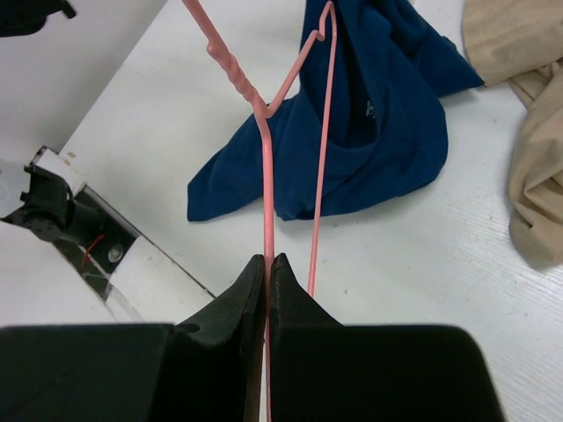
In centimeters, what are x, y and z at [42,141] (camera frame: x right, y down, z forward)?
(-54.5, -16.2, 77.8)

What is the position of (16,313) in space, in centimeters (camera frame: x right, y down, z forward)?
(-48.1, 18.0, 61.9)

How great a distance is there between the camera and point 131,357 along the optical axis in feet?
0.104

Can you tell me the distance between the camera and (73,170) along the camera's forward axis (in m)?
0.694

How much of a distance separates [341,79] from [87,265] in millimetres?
512

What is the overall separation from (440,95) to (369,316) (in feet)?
0.882

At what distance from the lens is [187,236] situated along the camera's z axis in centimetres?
51.2

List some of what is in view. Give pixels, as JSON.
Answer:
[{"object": "thin pink wire clothes hanger", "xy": [265, 185]}]

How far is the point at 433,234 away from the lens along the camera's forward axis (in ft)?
1.218

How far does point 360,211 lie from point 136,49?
63.9 centimetres

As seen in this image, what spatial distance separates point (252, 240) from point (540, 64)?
1.244 ft

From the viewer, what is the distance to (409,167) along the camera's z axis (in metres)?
0.389

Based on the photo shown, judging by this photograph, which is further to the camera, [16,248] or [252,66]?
[16,248]

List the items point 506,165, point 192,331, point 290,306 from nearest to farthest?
point 192,331, point 290,306, point 506,165

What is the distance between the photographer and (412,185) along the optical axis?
0.383 meters

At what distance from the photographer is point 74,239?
0.553 metres

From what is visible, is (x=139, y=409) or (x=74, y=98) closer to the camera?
(x=139, y=409)

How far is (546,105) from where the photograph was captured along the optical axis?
338 mm
